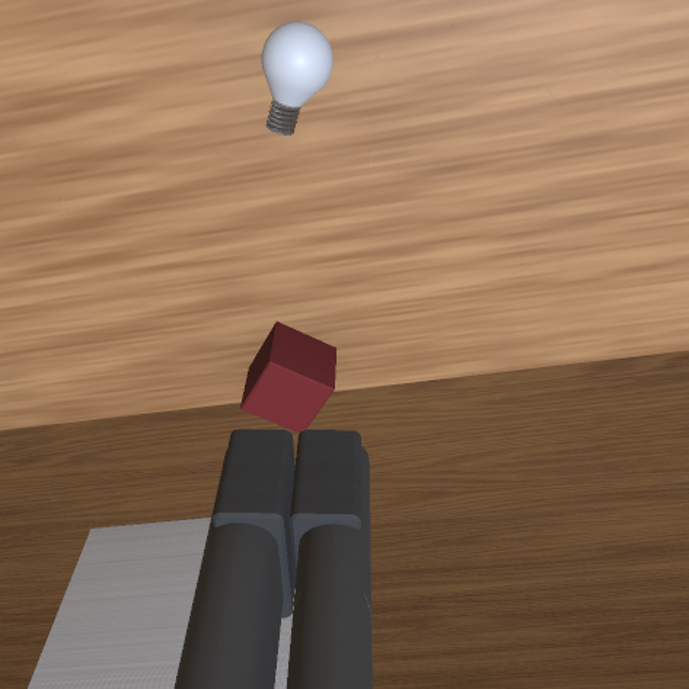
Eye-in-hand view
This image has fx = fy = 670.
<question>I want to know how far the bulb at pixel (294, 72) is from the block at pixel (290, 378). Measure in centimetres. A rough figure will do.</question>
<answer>Approx. 16 centimeters.</answer>
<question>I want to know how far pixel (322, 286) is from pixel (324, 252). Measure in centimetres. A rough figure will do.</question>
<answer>Approx. 2 centimeters.</answer>
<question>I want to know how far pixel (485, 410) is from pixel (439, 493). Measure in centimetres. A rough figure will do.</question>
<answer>Approx. 26 centimeters.</answer>
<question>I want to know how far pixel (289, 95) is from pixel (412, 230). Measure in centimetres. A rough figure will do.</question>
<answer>Approx. 10 centimeters.</answer>
